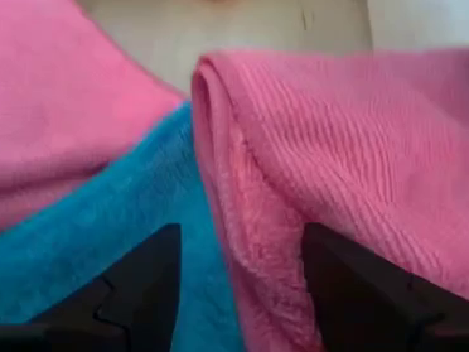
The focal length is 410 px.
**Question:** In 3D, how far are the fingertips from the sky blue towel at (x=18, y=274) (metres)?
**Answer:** approximately 0.056 metres

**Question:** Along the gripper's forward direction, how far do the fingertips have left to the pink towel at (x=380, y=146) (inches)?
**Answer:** approximately 0.4 inches

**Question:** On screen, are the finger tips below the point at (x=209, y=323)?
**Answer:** no

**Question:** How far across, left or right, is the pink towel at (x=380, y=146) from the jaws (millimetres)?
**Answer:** right 36 millimetres

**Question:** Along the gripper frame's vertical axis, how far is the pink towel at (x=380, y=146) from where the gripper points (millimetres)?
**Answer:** up 22 millimetres

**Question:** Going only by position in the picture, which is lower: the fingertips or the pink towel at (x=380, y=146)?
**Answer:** the fingertips

